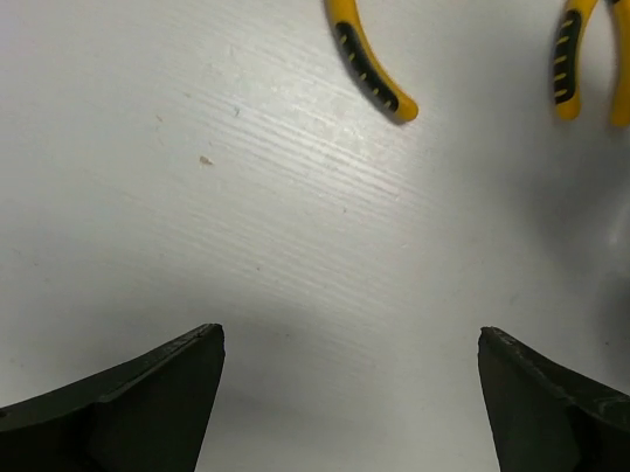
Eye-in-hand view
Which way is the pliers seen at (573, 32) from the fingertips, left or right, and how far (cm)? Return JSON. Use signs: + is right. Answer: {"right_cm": 12.1}
